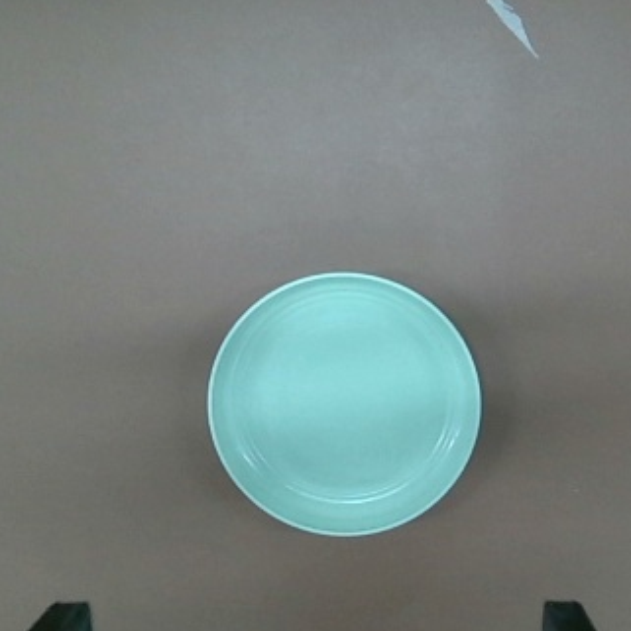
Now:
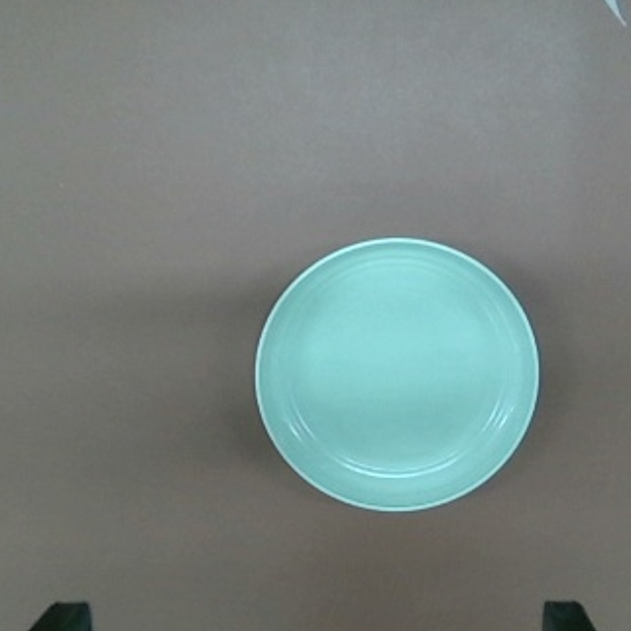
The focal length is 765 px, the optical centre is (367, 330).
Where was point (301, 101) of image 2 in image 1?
[236, 149]
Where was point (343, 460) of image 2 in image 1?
[298, 489]
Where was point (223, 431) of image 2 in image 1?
[184, 467]
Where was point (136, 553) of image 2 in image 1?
[109, 590]
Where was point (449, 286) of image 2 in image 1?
[388, 314]
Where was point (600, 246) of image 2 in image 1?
[532, 268]
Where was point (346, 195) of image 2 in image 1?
[285, 235]
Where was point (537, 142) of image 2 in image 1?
[463, 173]
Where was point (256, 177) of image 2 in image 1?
[199, 223]
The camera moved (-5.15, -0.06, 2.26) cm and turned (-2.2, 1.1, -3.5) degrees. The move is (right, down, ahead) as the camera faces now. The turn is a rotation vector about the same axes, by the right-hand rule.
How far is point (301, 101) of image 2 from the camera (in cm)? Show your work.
Same point in image 1: (236, 149)
Lens distortion: small
Corrected for the turn = (236, 149) rotated by (2.2, -1.1, 3.5) degrees = (232, 109)
Parallax in x = 232 - 301 = -69 px
Pixels from centre = 232 - 367 = -135 px
Depth = (focal length · move right - pixels from centre · move ahead) / parallax = (765 · (-5.15) - (-135) · 2.26) / (-69) = (-3939.75 - (-305.1)) / (-69) = -3634.65 / (-69) = 52.7 cm
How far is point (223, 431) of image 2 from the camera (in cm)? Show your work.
Same point in image 1: (184, 467)
Lens distortion: small
Corrected for the turn = (184, 467) rotated by (2.2, -1.1, 3.5) degrees = (162, 426)
Parallax in x = 162 - 223 = -61 px
Pixels from centre = 162 - 367 = -205 px
Depth = (focal length · move right - pixels from centre · move ahead) / parallax = (765 · (-5.15) - (-205) · 2.26) / (-61) = (-3939.75 - (-463.3)) / (-61) = -3476.45 / (-61) = 57.0 cm
